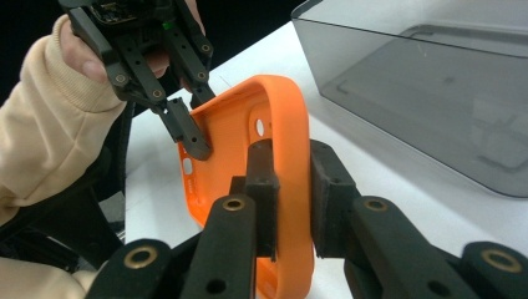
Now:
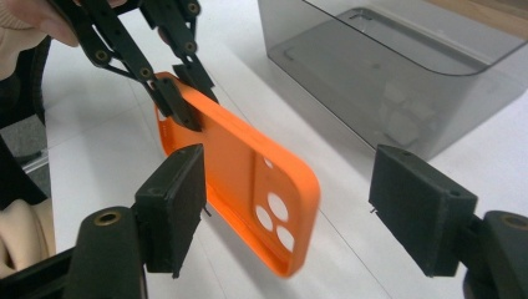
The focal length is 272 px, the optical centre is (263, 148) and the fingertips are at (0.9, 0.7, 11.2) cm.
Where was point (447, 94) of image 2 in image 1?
out of view
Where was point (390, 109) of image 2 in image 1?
[486, 132]
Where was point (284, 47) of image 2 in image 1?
[337, 82]
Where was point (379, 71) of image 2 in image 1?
[454, 85]
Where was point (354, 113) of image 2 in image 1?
[433, 139]
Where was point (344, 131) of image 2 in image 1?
[424, 162]
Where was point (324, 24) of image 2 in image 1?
[378, 50]
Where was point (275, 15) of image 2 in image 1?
[320, 51]
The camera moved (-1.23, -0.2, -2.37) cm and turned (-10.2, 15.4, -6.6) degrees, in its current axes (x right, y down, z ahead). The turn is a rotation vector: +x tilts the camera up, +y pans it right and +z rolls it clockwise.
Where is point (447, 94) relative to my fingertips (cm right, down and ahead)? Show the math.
In image 1: out of view, so can't triangulate
Depth by eye ~ 15.2 cm
Right of the camera = (x - centre x) * depth / focal length = (447 - 263) * 15.2 / 272 = 10.3 cm
Down from the camera = (y - centre y) * depth / focal length = (94 - 148) * 15.2 / 272 = -3.0 cm
From the fingertips = (right, down, depth) - fingertips = (10.3, -3.0, 15.2) - (0.9, 0.7, 11.2) = (9.4, -3.7, 4.0) cm
Is that point where the fingertips would close? no
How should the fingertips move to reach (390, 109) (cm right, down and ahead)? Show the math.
In image 1: (486, 132)
Lens distortion: small, but there's too little parallax to triangulate reliably
Depth by eye ~ 19.5 cm
Right of the camera = (x - centre x) * depth / focal length = (390 - 263) * 19.5 / 272 = 9.1 cm
Down from the camera = (y - centre y) * depth / focal length = (109 - 148) * 19.5 / 272 = -2.8 cm
From the fingertips = (right, down, depth) - fingertips = (9.1, -2.8, 19.5) - (0.9, 0.7, 11.2) = (8.2, -3.5, 8.3) cm
Is that point where the fingertips would close? no
